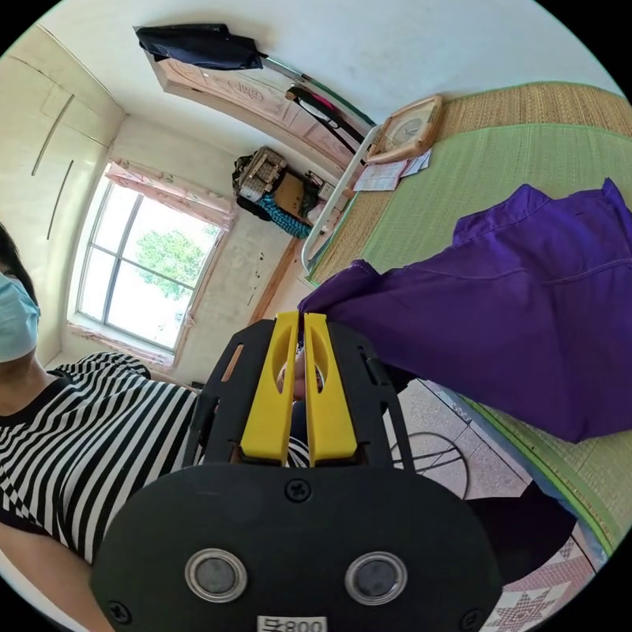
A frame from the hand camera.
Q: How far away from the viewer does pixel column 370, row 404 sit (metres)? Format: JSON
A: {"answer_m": 0.07}
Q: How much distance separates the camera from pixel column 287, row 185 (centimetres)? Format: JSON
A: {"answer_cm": 212}
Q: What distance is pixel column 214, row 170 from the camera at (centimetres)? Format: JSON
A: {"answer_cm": 229}
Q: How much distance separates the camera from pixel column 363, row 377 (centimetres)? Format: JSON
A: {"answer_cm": 8}
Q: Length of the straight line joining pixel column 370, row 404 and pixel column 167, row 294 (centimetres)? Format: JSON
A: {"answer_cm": 362}
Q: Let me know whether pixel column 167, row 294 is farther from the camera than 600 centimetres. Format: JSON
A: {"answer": false}
